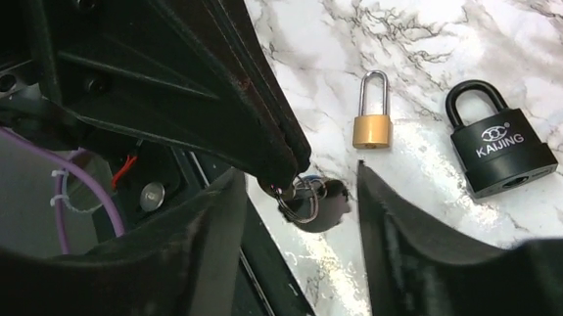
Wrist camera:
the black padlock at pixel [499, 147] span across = 2.1 inches
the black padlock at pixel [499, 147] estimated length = 3.4 inches
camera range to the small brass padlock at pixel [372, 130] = 12.4 inches
